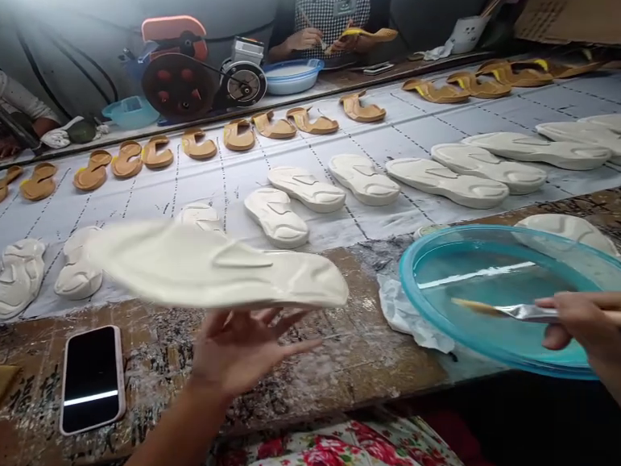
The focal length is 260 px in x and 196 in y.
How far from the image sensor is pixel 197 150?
0.776 m

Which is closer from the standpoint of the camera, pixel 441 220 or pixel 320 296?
pixel 320 296

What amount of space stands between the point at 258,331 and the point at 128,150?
3.138 feet

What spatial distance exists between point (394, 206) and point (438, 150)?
0.827 feet

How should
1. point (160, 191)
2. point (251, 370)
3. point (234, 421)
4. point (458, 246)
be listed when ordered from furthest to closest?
point (160, 191), point (458, 246), point (234, 421), point (251, 370)

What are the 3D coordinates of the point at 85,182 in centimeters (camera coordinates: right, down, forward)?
(-66.7, -20.6, 65.2)

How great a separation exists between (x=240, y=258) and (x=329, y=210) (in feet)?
1.207

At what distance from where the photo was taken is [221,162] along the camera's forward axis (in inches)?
29.07

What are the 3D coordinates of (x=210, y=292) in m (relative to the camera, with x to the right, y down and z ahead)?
(-0.076, 0.061, 0.184)

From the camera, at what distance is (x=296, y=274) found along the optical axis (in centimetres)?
24.2

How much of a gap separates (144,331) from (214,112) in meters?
1.007

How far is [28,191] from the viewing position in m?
0.627

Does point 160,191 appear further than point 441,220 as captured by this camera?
Yes

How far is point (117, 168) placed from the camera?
28.21 inches

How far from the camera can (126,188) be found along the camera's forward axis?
64.7 cm

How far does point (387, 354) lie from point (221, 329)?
214 mm

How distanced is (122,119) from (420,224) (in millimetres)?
1114

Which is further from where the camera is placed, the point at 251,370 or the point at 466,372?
the point at 466,372

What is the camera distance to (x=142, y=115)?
2.959 ft

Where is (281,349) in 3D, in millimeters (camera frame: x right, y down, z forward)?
(-28, 154, 246)

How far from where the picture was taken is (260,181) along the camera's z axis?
0.662 metres

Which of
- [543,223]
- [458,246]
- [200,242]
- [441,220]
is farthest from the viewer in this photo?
[441,220]

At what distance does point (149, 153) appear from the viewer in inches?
30.06
